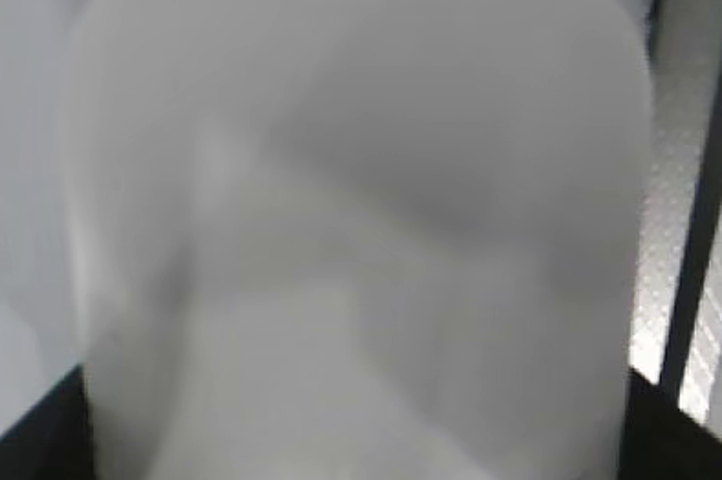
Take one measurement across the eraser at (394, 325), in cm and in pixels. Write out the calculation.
Actual size ~ 5.8 cm
Edges: (83, 325), (627, 325)
Apparent size = 627 - 83 = 544 px
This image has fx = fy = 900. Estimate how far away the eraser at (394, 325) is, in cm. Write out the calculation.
Distance = focal length * actual size / apparent size = 900 * 5.8 / 544 = 9.6 cm
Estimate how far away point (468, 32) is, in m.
0.086
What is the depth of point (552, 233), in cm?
9.2
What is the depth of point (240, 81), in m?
0.088
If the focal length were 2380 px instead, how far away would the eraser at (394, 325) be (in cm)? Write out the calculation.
Distance = focal length * actual size / apparent size = 2380 * 5.8 / 544 = 25.4 cm
